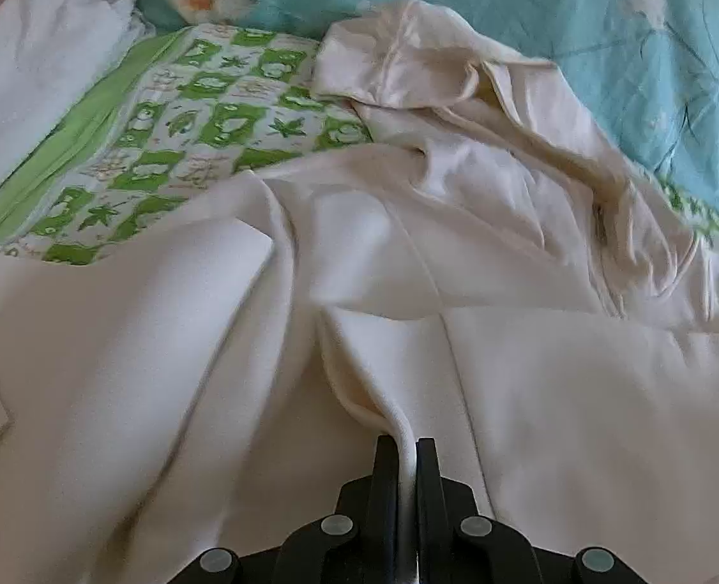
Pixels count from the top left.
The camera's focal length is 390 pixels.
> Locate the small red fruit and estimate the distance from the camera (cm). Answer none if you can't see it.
none
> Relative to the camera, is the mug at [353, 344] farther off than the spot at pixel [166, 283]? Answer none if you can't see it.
none
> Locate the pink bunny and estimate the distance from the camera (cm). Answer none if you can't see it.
none
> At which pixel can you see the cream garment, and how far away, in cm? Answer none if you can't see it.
[573, 404], 15.5 centimetres
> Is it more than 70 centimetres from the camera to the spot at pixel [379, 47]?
no
